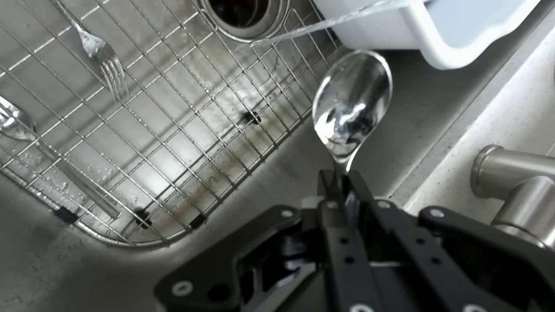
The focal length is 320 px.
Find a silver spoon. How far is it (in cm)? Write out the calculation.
Location: (353, 95)
Edges: (320, 84), (379, 123)
Size in the image = sqrt((379 - 320)^2 + (123 - 84)^2) = 71 px
Physical size: about 3.7 cm
Depth = focal length * physical size / size in the image = 320 * 3.7 / 71 = 16.7 cm
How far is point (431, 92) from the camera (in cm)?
36.3
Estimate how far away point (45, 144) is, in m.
0.33
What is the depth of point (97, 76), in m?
0.34
